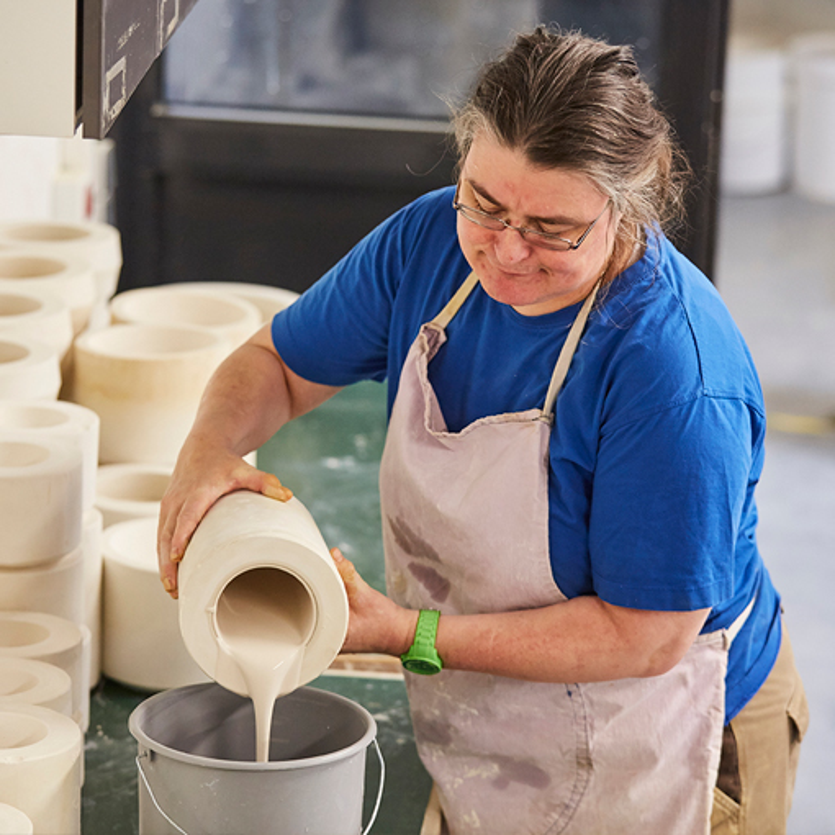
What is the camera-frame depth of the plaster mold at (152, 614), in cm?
319.1
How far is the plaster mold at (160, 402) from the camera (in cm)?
346.9
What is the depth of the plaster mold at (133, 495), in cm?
343.7
